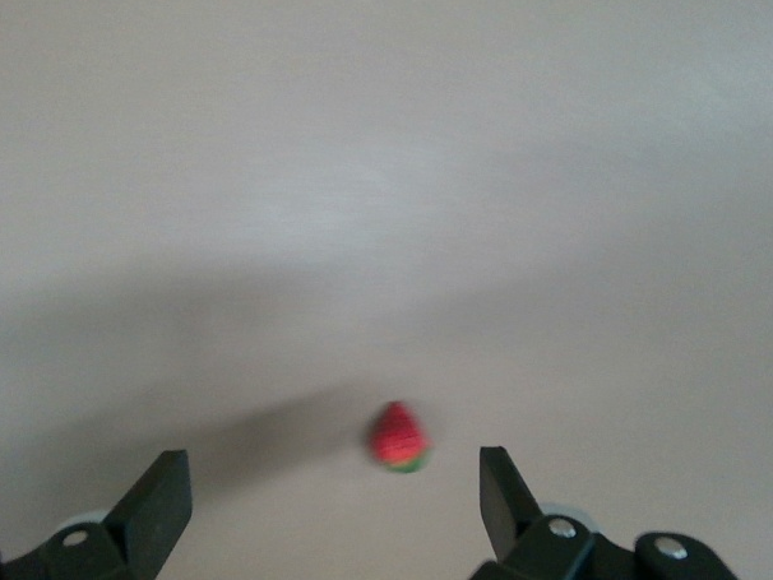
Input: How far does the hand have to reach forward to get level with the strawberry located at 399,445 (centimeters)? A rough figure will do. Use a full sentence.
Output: Projected onto the approach axis, the distance from the fingertips to the strawberry located at 399,445 comes to 11 cm.
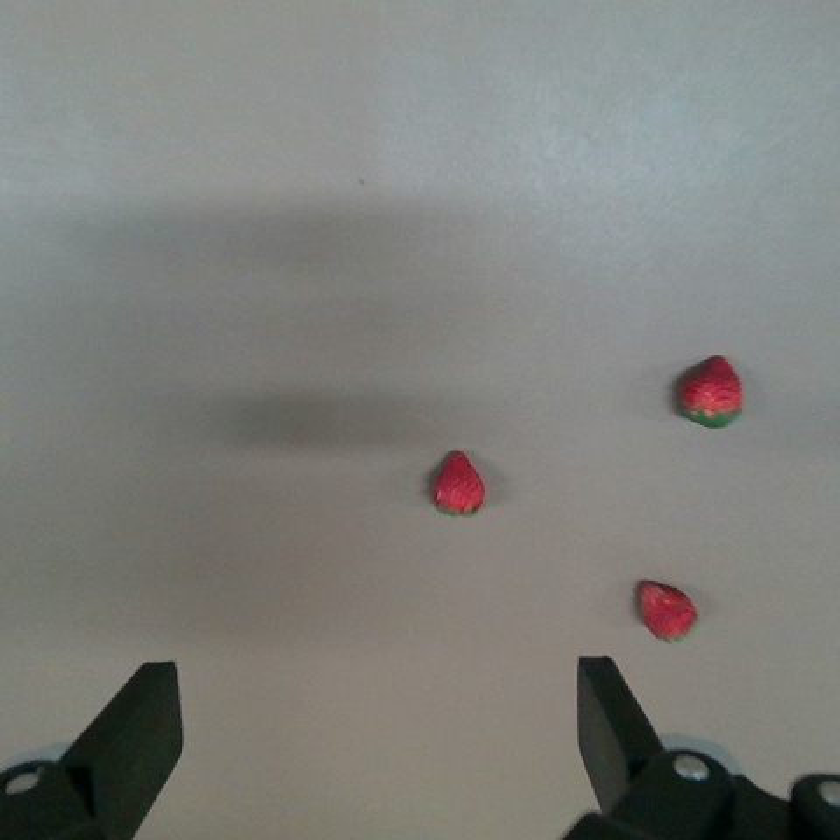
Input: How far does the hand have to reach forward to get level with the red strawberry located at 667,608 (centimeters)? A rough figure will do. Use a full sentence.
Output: Projected onto the approach axis, the distance from the fingertips to the red strawberry located at 667,608 comes to 23 cm.
